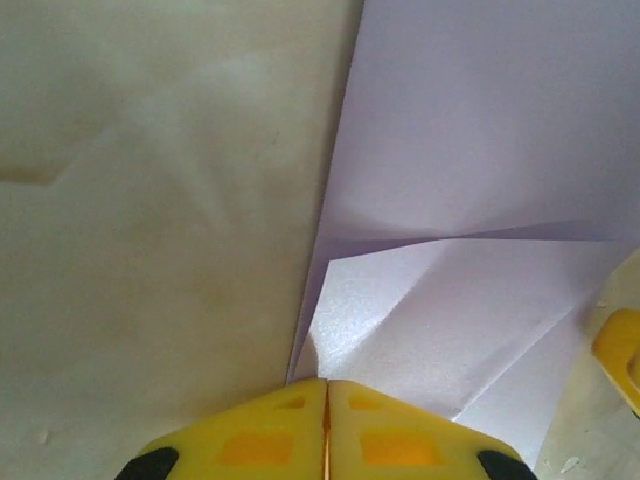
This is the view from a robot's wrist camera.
Relative to the camera, the paper at (x=508, y=102) sits at a depth of 3.5 inches.
The Euclidean distance from the spot at pixel (x=425, y=106) to the paper at (x=508, y=102) measures 0.8 inches.
The spot at pixel (x=425, y=106) appears at a camera distance of 3.2 inches.
From the spot at pixel (x=388, y=443) to the spot at pixel (x=614, y=443) it is 6.2 inches.
Of the two, the spot at pixel (x=457, y=36) and the spot at pixel (x=614, y=443), the one nearest the camera is the spot at pixel (x=457, y=36).
